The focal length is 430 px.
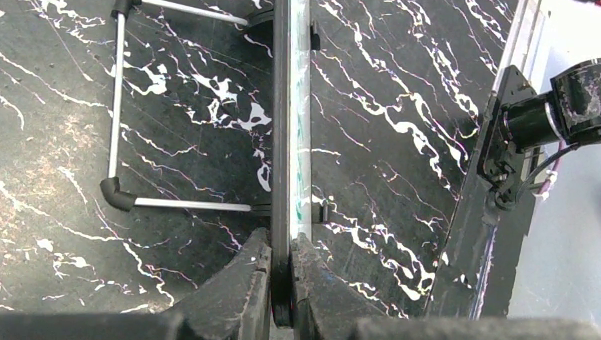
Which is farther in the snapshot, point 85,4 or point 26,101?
point 85,4

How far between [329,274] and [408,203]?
35.1cm

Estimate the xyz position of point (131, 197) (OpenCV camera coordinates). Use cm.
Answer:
(-11.1, 1.8, 27.8)

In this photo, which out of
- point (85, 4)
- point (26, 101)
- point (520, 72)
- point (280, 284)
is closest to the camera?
point (280, 284)

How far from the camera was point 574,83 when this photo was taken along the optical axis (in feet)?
1.565

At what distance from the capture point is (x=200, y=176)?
1.028 ft

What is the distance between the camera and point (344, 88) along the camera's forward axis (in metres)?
0.421

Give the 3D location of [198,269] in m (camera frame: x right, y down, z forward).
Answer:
(-0.071, 0.069, 0.295)

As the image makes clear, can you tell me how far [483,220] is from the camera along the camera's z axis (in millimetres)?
503

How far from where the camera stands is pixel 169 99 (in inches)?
12.34

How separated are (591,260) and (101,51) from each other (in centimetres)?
69.4

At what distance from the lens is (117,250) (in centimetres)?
26.8

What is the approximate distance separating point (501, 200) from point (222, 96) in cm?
36.8

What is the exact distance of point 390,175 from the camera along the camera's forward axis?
0.429 m

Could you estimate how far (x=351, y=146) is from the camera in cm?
40.8

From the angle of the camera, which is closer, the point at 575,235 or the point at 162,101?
the point at 162,101

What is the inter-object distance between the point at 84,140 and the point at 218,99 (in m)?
0.105
